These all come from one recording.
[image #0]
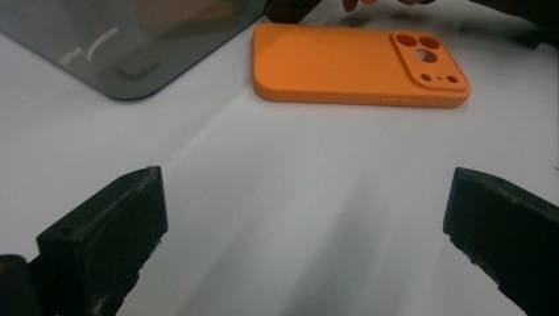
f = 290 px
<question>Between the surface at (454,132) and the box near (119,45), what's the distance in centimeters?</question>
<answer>24.0 centimeters.</answer>
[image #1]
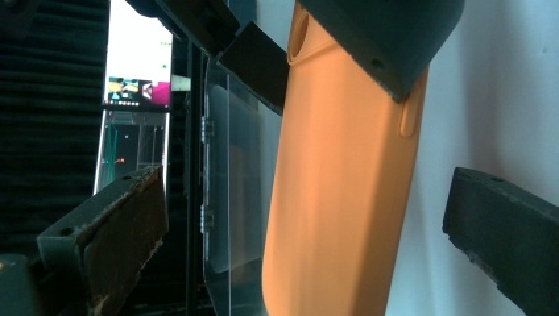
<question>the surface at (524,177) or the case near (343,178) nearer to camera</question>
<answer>The case near (343,178).</answer>
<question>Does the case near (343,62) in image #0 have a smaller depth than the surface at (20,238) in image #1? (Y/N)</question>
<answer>Y.</answer>
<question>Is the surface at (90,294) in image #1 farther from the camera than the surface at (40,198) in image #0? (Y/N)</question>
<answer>N.</answer>
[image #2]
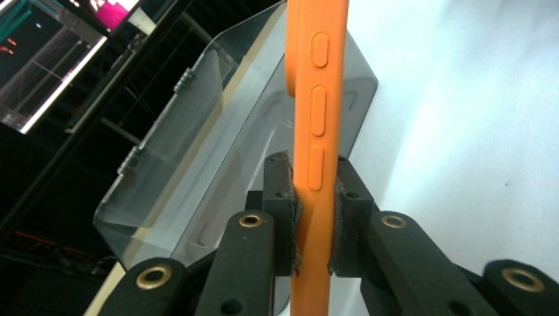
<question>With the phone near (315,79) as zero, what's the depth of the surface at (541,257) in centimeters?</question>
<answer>5.3 centimeters.</answer>
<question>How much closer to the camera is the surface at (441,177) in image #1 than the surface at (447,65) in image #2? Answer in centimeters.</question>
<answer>7.3 centimeters.</answer>
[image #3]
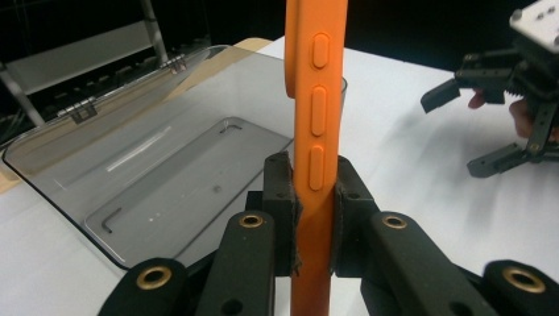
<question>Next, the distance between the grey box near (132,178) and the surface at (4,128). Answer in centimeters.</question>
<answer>157.6 centimeters.</answer>
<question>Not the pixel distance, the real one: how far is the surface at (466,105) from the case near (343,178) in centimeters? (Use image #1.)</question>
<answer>10.5 centimeters.</answer>
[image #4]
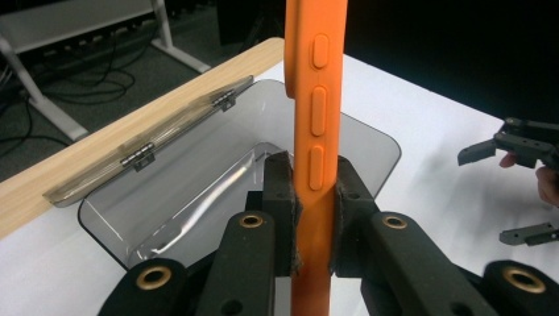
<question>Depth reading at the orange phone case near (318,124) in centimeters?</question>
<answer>8.1 centimeters.</answer>
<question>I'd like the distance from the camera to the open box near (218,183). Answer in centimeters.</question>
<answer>34.4 centimeters.</answer>
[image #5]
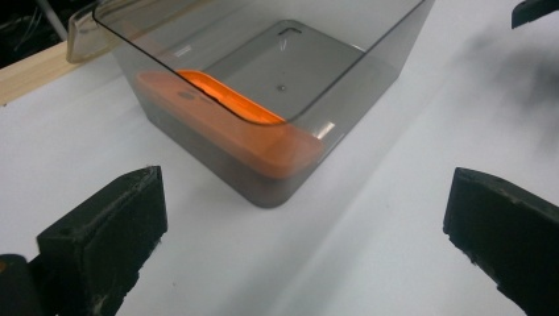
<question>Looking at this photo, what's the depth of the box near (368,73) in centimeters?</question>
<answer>20.1 centimeters.</answer>
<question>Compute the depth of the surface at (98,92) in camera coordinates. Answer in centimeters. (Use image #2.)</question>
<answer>129.1 centimeters.</answer>
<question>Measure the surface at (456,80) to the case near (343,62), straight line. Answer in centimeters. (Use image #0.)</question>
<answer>8.0 centimeters.</answer>
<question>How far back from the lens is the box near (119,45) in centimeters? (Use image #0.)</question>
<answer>20.1 centimeters.</answer>
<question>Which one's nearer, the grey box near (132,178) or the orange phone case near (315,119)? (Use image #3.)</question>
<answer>The orange phone case.</answer>
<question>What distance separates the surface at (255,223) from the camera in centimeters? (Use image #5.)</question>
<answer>21.6 centimeters.</answer>
